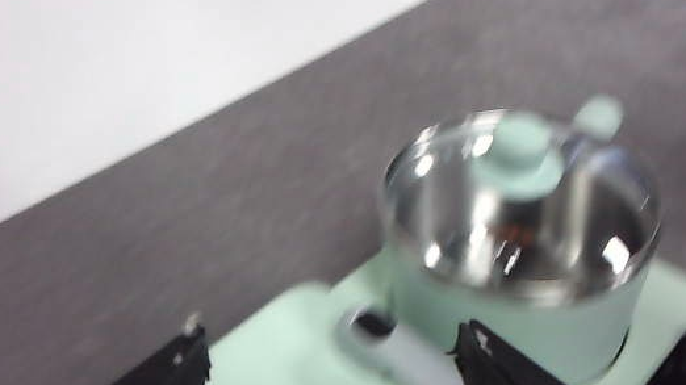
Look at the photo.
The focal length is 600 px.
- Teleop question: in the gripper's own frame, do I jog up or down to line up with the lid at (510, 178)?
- Down
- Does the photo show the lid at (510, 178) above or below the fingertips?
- Above
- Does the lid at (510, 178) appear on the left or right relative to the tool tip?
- Right
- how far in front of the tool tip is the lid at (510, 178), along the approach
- 8.4 inches
